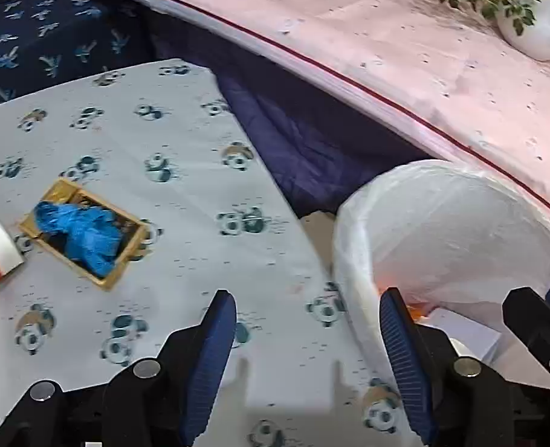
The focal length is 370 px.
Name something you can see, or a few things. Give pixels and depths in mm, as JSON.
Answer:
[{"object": "panda-print table", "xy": [196, 146], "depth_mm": 314}, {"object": "blue crumpled glove", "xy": [81, 231], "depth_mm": 214}, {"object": "white bag", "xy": [456, 206], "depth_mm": 344}]

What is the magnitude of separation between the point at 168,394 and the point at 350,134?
1.831 feet

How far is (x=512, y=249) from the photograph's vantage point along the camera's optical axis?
335 mm

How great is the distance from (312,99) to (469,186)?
32.5 centimetres

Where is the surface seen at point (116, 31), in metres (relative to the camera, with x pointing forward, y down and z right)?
(0.612, -0.367, -0.318)

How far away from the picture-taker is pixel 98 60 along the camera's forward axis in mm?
622

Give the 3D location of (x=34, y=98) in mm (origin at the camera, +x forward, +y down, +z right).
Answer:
(336, -133, -273)

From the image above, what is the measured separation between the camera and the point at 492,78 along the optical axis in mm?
413

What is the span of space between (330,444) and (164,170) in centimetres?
23.5

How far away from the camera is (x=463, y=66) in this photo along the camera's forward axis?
41.7cm

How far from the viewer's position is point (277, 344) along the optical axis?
219 millimetres

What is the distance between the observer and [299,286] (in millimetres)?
246

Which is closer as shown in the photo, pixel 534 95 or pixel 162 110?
pixel 162 110

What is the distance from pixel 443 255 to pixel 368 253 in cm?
20.3

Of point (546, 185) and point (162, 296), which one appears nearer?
point (162, 296)

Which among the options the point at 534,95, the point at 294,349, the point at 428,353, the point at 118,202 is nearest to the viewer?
the point at 428,353

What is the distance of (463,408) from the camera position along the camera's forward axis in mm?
66

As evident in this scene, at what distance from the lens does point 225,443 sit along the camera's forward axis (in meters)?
0.182
